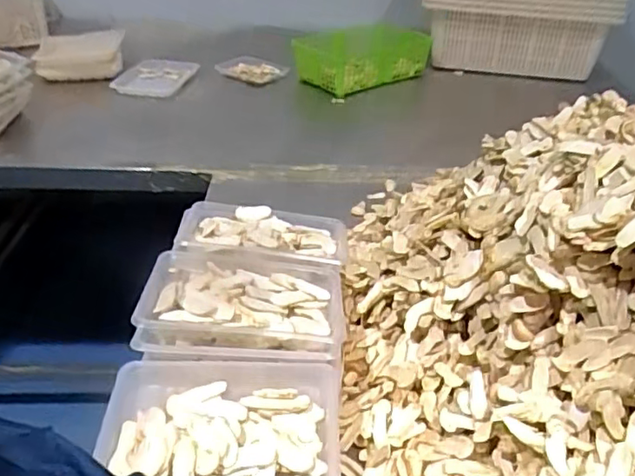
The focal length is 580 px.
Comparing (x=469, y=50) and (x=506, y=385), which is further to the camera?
(x=469, y=50)

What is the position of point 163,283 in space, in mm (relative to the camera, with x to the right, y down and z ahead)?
(-170, 51, 653)

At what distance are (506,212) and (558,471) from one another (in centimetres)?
26.7

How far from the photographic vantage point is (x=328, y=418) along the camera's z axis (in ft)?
1.830

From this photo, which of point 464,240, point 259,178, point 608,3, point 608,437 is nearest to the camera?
point 608,437

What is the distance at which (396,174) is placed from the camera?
1154mm

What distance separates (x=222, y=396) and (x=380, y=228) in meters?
0.422

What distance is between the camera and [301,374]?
1.941 feet

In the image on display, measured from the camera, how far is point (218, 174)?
1.145 m

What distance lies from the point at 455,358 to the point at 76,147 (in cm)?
132.7

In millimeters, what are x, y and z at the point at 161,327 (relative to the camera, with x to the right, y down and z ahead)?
(-153, 88, 579)

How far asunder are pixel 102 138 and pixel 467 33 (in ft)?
3.385

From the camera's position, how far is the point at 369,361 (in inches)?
27.26

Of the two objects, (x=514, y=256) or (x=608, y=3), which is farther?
(x=608, y=3)

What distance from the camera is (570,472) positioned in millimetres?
502

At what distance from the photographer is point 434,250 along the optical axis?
27.69 inches

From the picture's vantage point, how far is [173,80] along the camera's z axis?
1628mm

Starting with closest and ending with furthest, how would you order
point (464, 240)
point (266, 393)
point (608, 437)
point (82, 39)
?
1. point (608, 437)
2. point (266, 393)
3. point (464, 240)
4. point (82, 39)

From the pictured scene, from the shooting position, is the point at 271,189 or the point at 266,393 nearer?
the point at 266,393

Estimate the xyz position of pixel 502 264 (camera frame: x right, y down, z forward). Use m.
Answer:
(0.195, 0.028, 0.608)

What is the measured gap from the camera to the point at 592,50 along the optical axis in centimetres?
150.9

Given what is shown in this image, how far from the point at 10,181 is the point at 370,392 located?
90.3 centimetres

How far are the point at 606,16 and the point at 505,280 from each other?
3.902 ft
